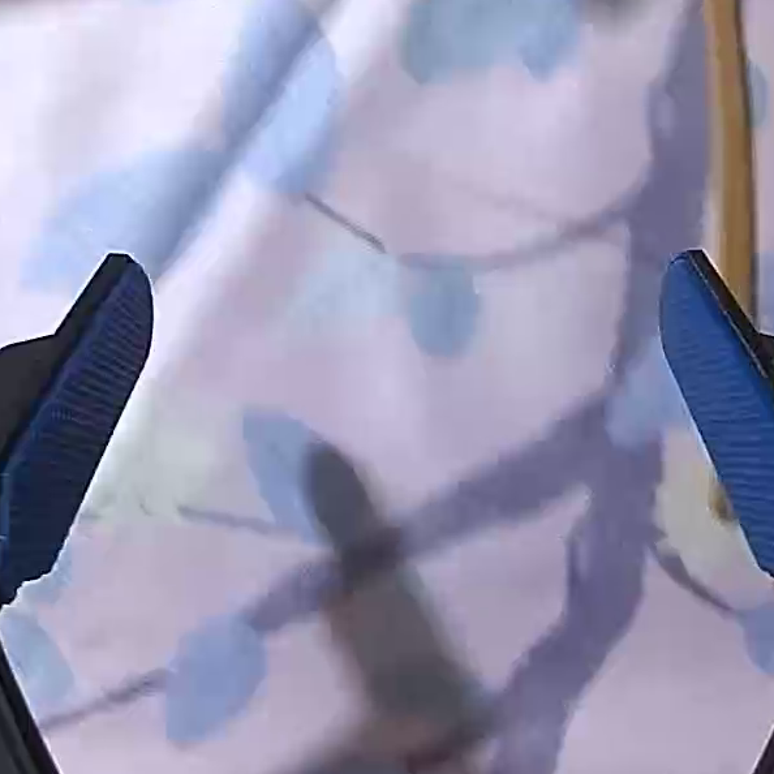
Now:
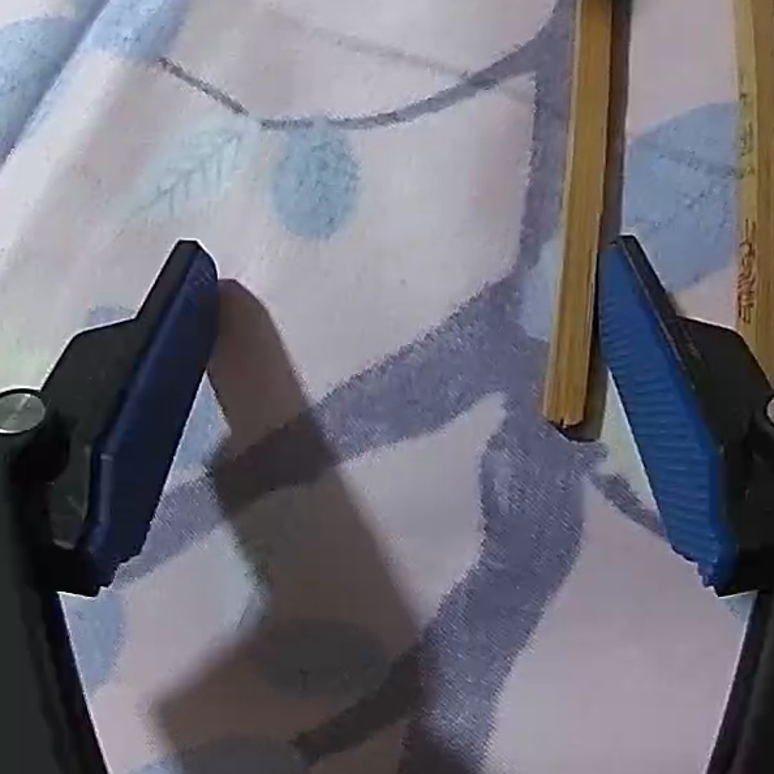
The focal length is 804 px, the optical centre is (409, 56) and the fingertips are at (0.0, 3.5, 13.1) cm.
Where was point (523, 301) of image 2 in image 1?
[611, 414]
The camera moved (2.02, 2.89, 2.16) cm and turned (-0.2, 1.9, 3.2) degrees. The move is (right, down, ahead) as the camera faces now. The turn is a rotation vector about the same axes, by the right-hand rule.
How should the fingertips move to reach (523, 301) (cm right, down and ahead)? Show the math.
Same point in image 1: (611, 414)
Lens distortion: too large to triangulate
Depth ~ 12.3 cm
Right of the camera ~ 1.8 cm
Down from the camera ~ 3.9 cm
From the fingertips = (right, down, depth) - fingertips = (1.8, 3.9, 12.3) - (0.0, 3.5, 13.1) = (1.8, 0.4, -0.8) cm
Would the fingertips close on that exact spot? yes
